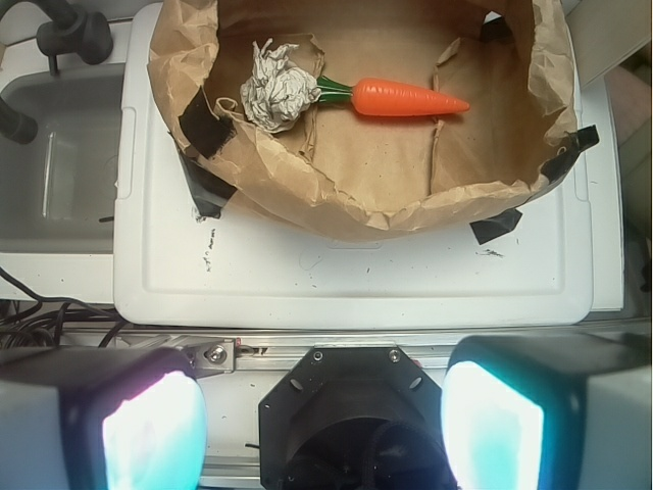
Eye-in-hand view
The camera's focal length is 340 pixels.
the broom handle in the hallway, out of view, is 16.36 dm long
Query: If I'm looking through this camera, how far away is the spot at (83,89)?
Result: Approximately 313 mm.
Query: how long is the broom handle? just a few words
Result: 16.36 dm
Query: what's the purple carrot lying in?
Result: the carrot's orange, in a paper bag
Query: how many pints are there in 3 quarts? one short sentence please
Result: there are 6 pints in 3 quarts.
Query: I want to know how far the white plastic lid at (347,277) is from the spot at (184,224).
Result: Close to 145 mm.
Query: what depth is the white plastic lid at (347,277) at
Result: 280 mm from the camera.
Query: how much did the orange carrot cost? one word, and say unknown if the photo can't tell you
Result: unknown
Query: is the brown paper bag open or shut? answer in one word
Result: open
